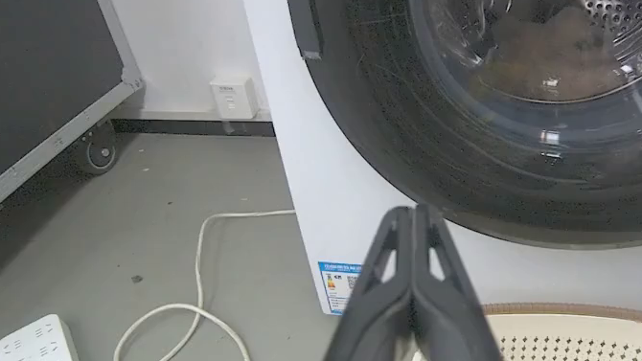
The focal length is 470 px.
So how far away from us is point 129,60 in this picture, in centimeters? 123.5 cm.
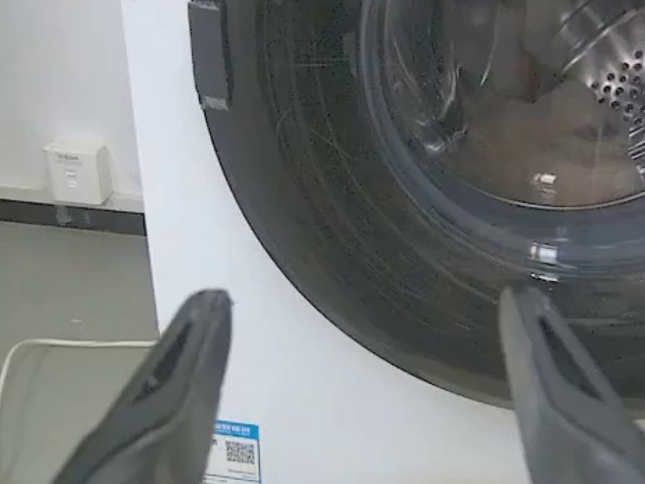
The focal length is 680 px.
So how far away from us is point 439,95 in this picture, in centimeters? 46.1 cm.
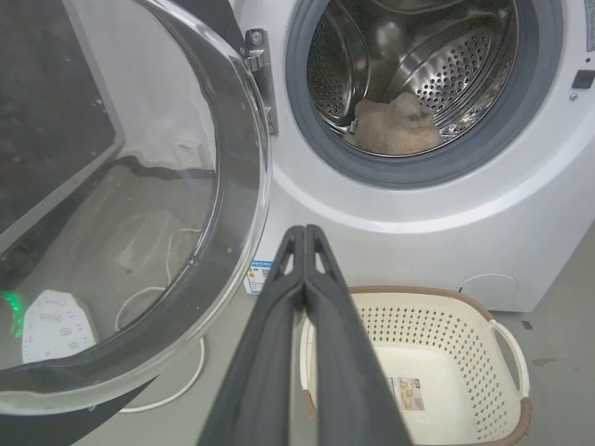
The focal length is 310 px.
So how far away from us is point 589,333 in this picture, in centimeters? 57.4 cm.
